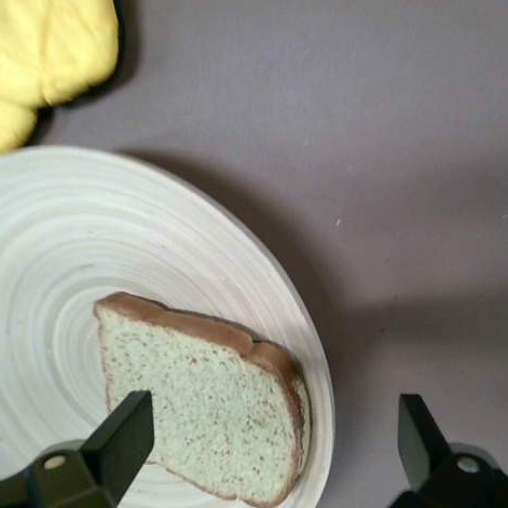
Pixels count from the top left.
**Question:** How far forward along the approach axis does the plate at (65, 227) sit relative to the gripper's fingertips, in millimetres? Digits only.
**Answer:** 100

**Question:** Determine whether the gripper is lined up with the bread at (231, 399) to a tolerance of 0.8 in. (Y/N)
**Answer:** N

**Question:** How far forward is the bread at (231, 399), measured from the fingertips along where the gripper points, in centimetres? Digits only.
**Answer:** 6.1

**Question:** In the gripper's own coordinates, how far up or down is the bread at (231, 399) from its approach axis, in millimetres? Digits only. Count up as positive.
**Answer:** -29

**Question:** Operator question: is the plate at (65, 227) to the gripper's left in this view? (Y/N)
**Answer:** Y

